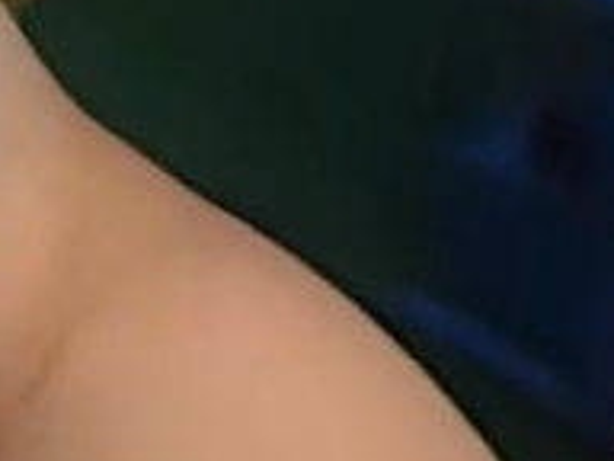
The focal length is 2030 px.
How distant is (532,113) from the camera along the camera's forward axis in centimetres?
129.8

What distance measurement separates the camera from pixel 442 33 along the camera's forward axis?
68.54 inches

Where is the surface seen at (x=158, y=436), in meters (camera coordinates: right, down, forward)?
(-0.030, 0.042, 0.418)

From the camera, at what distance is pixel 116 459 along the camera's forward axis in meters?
0.418

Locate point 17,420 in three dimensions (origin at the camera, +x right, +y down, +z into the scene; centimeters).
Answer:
(-6.1, 4.0, 42.8)

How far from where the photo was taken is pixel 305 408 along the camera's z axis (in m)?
0.419

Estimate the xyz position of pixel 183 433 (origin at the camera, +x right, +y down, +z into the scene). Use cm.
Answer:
(-2.5, 4.1, 41.7)

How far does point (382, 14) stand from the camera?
177.7 centimetres

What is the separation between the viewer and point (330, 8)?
180.7 cm

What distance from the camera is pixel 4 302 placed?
415 millimetres

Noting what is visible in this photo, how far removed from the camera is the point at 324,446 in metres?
0.412

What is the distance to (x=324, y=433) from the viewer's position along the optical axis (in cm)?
41.4
